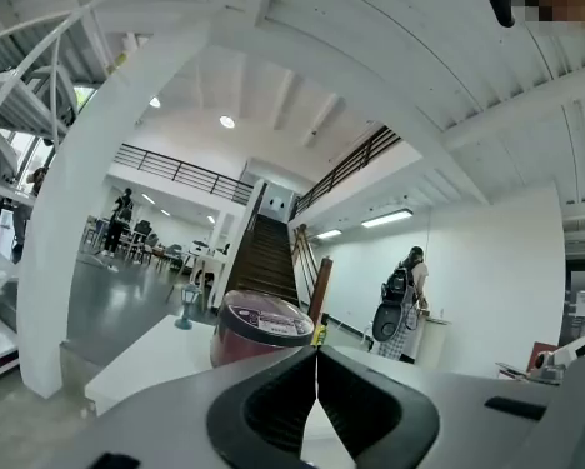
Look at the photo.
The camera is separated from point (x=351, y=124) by 5.98 m.
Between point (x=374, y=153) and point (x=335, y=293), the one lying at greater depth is point (x=335, y=293).
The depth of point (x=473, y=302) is 1.68 m.
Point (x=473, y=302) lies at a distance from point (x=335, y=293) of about 3.30 m.
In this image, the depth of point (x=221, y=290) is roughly 2.59 m.
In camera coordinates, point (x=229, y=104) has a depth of 6.46 m.
